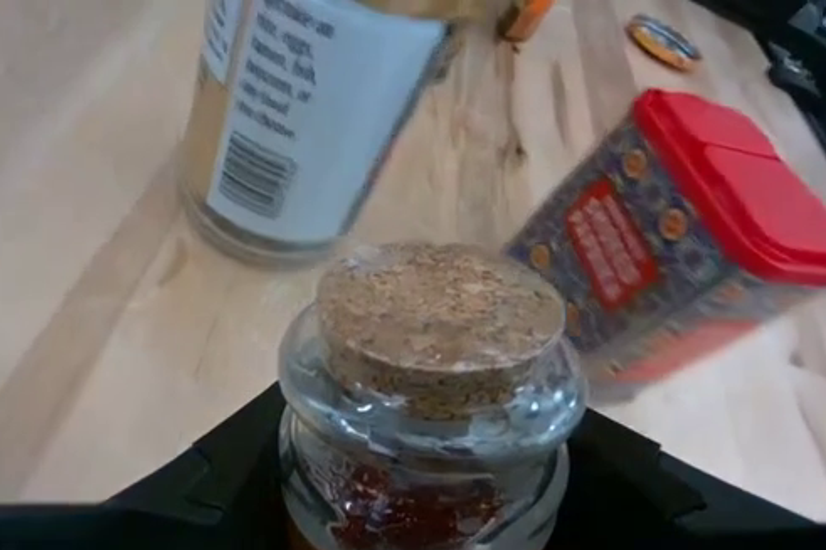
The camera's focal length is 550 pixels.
To have a horizontal scan of the image reach the lid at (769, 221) only after the cork stopper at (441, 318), should it begin at the left or right edge? Return JSON.
Answer: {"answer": "left"}
Reading the image from left to right, which do you come to first, the cork stopper or the lid? Return JSON.
Answer: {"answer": "the cork stopper"}
